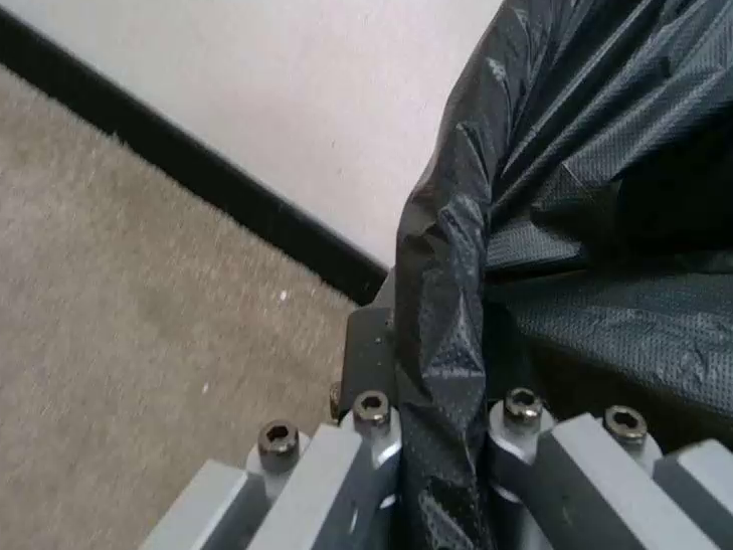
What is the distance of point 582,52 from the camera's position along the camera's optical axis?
0.144 meters

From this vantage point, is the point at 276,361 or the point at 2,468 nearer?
the point at 2,468

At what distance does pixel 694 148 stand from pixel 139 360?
436 millimetres

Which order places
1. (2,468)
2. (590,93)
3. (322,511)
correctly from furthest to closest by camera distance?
(2,468)
(590,93)
(322,511)

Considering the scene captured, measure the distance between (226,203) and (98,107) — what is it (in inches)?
6.36

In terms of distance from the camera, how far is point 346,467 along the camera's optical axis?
3.29 inches

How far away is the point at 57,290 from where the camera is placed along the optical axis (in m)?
0.452

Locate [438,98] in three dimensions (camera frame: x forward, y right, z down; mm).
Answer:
(487, 73, -133)

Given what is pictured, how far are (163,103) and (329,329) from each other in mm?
265

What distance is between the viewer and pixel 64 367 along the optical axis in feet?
1.366

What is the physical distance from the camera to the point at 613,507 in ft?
0.234

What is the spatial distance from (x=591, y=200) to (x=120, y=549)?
1.199ft

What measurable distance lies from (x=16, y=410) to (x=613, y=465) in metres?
0.436

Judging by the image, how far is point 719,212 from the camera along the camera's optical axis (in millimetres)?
170

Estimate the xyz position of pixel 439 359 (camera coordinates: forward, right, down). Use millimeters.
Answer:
(103, 15, 13)

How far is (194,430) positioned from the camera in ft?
1.428

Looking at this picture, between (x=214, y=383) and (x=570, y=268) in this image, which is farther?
(x=214, y=383)

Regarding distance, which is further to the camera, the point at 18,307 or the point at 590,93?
the point at 18,307

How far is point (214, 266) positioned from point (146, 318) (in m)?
0.090

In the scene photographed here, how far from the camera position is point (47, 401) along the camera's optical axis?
1.299 ft

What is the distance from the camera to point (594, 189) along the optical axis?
0.157 m

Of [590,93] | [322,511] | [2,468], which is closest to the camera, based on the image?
[322,511]

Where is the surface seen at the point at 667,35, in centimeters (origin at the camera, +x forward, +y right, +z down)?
(14.8, 9.4, -5.6)
